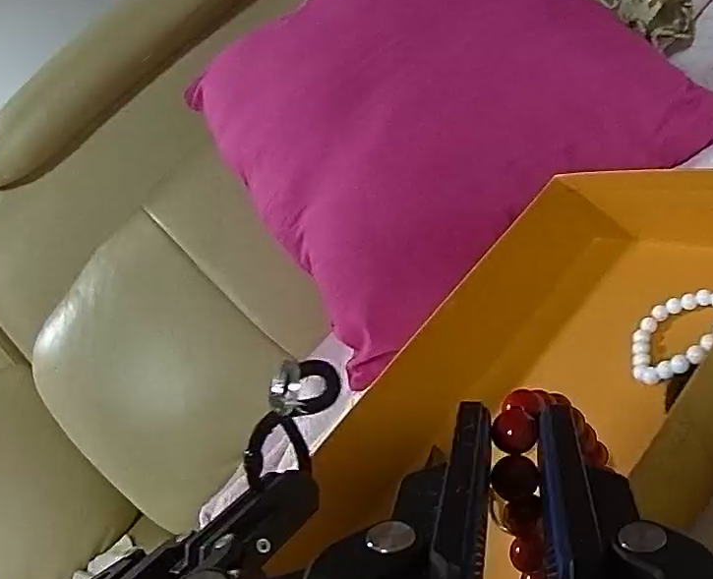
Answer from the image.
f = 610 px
Check: the spot at pixel column 580, row 178 nearer than 29 inches to camera? (Y/N)
Y

Check: the spot at pixel column 478, row 276 nearer than 9.3 inches to camera? (Y/N)
N

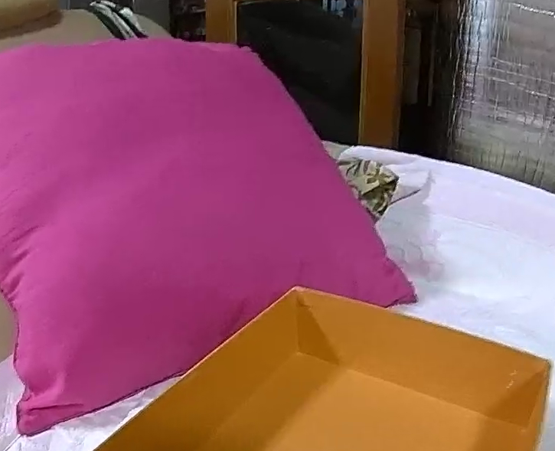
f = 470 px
Check: the spot at pixel column 11, row 419 nearer than 6 inches to camera? (Y/N)
N

Check: the spot at pixel column 82, row 63 nearer than 24 inches to camera? (Y/N)
Y

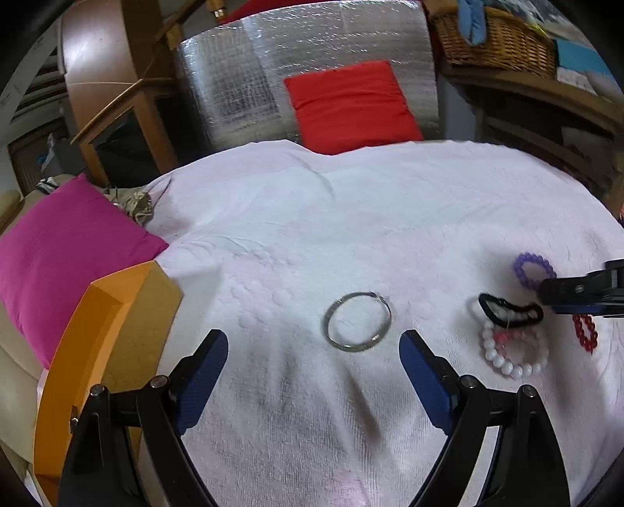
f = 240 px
Check: the spot at pixel column 493, row 330 nearer than 10 inches to camera? (Y/N)
Y

Check: the spot at pixel column 167, row 172 nearer than 20 inches to camera? (Y/N)
N

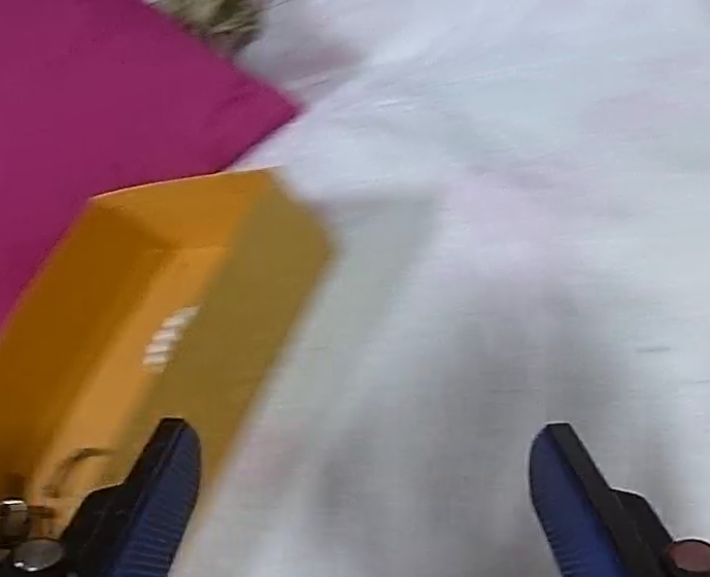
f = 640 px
Check: the spot at pixel column 624, row 520 nearer than 6 inches to camera? (Y/N)
Y

Check: the spot at pixel column 62, row 110 nearer than 10 inches to camera? (Y/N)
N

